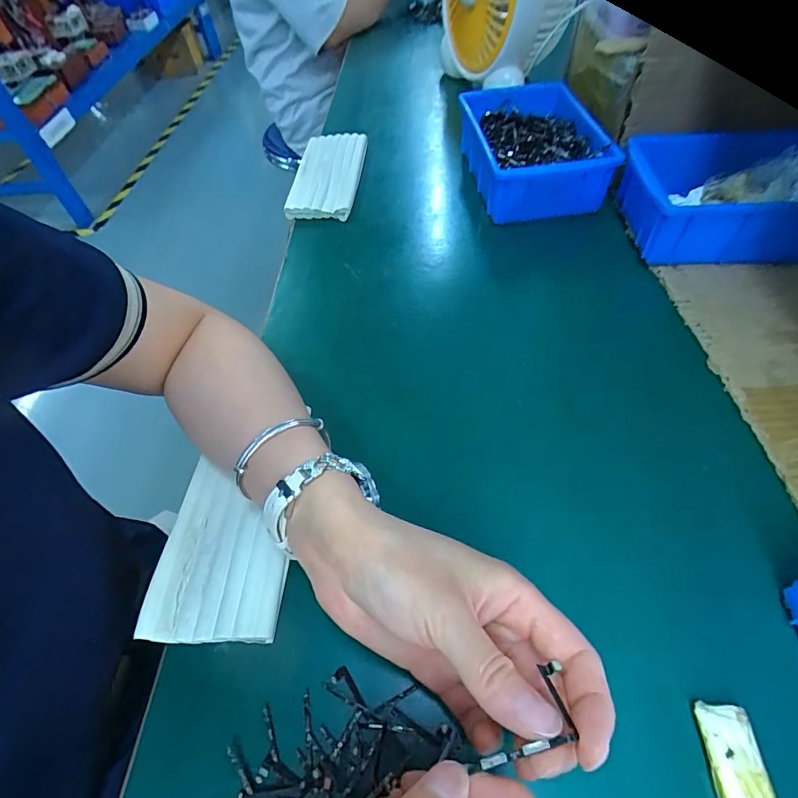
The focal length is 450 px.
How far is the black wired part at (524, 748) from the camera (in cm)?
16.6
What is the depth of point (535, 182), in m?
0.478
